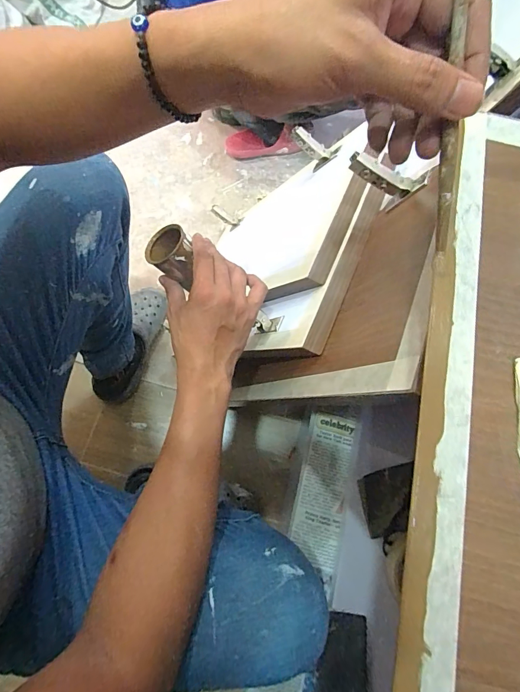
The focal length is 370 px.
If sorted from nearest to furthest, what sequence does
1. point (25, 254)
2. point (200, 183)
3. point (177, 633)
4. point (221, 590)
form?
point (177, 633)
point (221, 590)
point (25, 254)
point (200, 183)

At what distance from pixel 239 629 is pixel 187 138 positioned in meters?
1.141

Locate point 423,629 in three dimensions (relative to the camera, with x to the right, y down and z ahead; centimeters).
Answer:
(7.3, 12.5, 17.6)

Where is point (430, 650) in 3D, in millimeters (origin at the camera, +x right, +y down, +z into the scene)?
(75, 133, 174)

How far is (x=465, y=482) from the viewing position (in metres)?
0.193

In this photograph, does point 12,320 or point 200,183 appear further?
point 200,183

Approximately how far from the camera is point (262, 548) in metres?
0.375

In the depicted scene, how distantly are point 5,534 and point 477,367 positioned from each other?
1.149 ft

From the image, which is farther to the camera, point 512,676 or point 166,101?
point 166,101

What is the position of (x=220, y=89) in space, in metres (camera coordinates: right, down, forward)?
(-0.024, -0.152, 0.204)

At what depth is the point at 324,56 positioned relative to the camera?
6.35 inches

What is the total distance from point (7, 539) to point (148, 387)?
1.879ft

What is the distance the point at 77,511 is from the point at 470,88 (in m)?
0.497

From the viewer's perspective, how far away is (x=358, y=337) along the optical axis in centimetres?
33.5

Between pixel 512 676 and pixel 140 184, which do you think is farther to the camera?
pixel 140 184

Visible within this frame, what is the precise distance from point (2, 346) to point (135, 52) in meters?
0.381

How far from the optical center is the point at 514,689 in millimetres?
172

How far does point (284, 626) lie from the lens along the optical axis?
33.5 cm

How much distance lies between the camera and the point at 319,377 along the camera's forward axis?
368 mm

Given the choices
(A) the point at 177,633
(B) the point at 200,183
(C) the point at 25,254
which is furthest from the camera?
(B) the point at 200,183

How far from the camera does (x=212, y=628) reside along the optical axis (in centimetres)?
33.7

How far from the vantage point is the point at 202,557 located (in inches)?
13.26

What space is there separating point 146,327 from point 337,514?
0.550 meters
